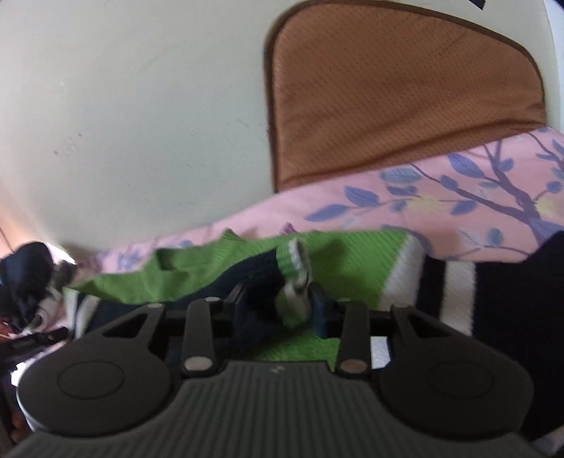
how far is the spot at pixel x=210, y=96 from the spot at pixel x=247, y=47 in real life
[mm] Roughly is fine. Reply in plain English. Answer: They're about 64 mm apart.
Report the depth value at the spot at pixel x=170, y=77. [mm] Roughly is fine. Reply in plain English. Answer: About 226 mm.
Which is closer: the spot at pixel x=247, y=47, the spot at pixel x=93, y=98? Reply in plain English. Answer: It's the spot at pixel x=247, y=47.
